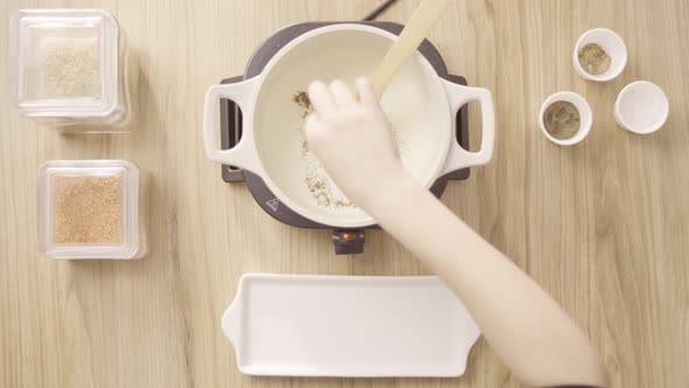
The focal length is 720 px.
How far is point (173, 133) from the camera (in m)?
0.82
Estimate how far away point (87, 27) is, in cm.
77.1
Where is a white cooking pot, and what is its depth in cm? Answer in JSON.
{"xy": [343, 61], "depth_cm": 79.1}
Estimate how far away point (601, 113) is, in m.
0.84
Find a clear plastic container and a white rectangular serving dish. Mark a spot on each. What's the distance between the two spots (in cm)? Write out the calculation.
Clear plastic container: pixel (69, 67), depth ≈ 76.4 cm
White rectangular serving dish: pixel (348, 326), depth ≈ 82.2 cm
Difference across the image ≈ 41.2 cm
Depth difference = 82.2 - 76.4 = 5.8 cm
Straight-line distance = √(difference across the image² + depth difference²) = √(41.2² + 5.8²) = 41.6 cm
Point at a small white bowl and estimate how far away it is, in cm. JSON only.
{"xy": [609, 48], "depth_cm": 82.6}
